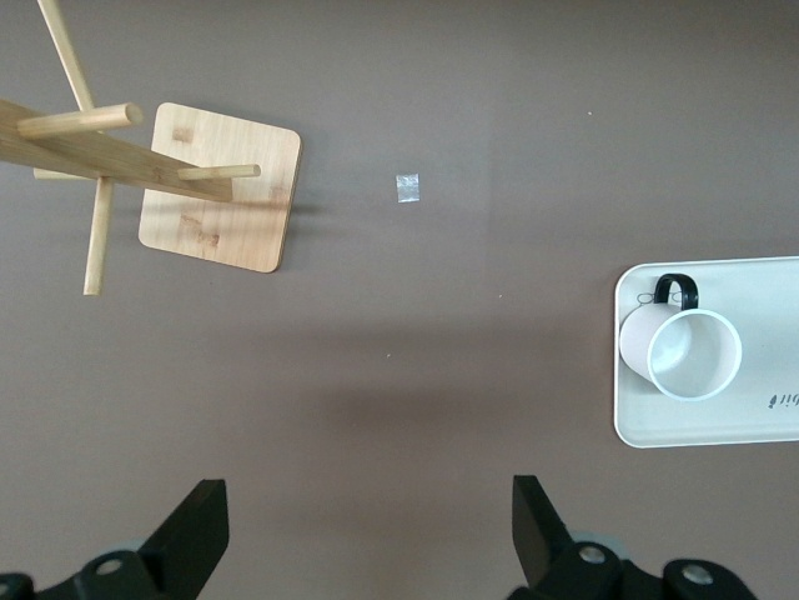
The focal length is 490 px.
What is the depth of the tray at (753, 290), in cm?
58.4
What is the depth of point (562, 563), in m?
0.104
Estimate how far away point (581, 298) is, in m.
0.555
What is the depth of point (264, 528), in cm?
59.3
